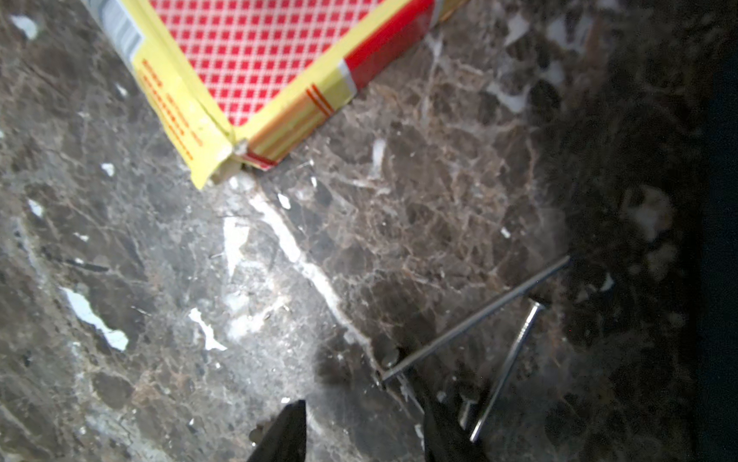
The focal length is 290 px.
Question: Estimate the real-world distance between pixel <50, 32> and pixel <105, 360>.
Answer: 10.8 cm.

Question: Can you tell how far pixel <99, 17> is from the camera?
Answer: 7.3 cm.

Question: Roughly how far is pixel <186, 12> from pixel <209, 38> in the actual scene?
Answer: 0.7 cm.

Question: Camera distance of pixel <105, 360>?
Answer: 11.0 cm.

